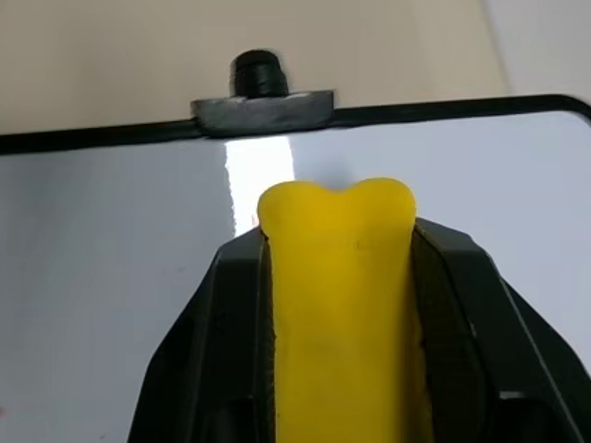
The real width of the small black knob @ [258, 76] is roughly 0.011 m.
